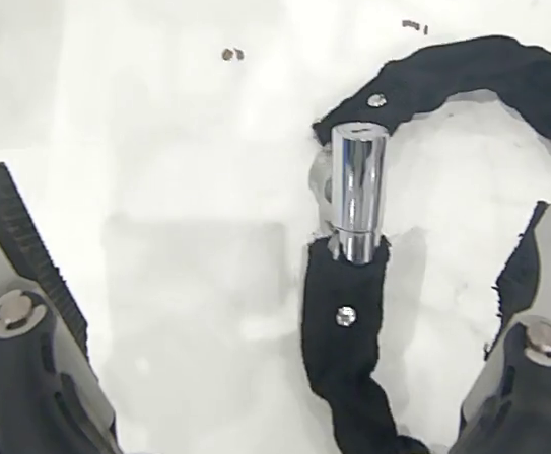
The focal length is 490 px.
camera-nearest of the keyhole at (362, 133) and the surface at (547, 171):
keyhole at (362, 133)
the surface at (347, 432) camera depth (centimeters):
18
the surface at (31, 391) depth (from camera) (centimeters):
7
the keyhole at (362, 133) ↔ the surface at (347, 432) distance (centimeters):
10
